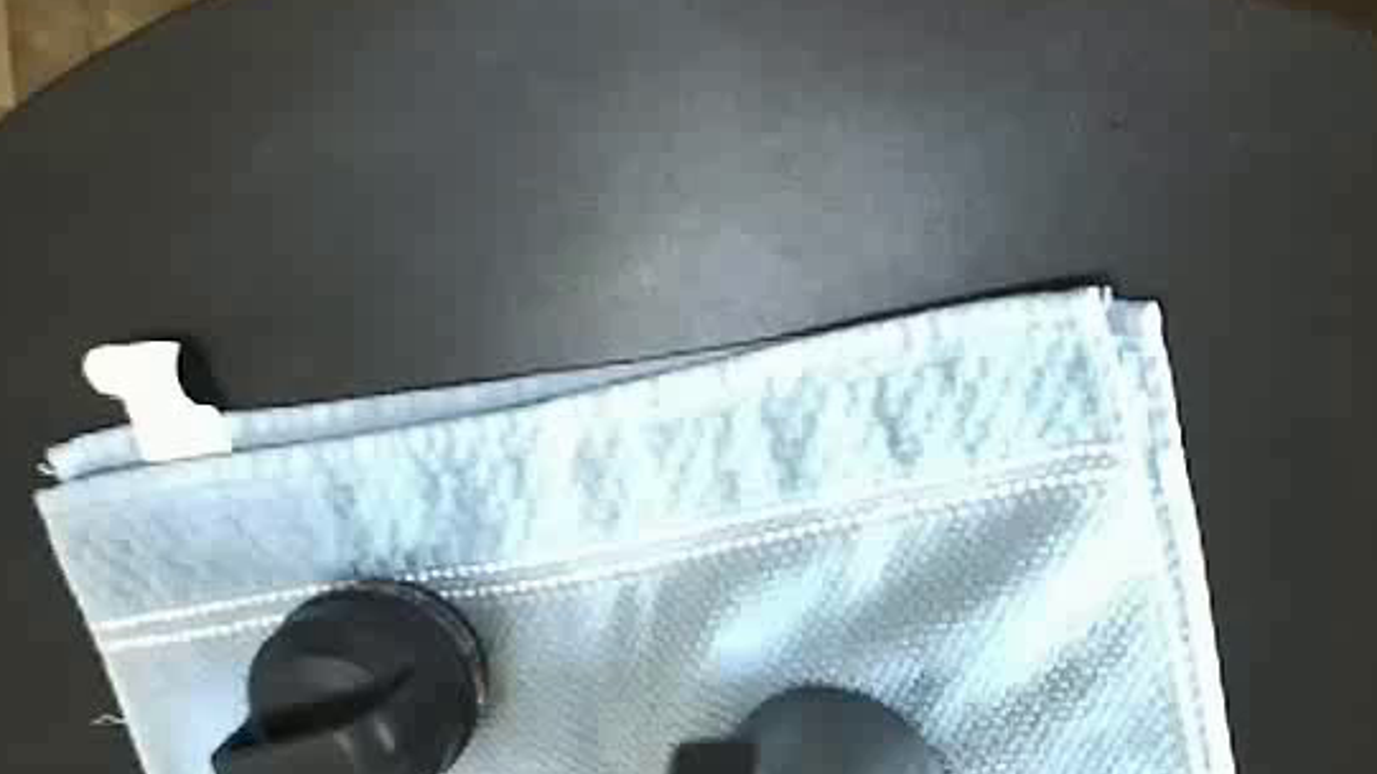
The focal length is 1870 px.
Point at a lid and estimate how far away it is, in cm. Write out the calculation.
Position in the image: (360, 696)
Opposite edges: (245, 695), (482, 695)
Size in the image = 482 - 245 = 237 px
Physical size ≈ 7.3 cm
Depth = focal length · physical size / size in the image = 1870 · 7.3 / 237 = 57.6 cm
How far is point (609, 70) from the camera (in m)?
0.564
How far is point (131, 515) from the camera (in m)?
0.640
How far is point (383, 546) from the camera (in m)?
0.632
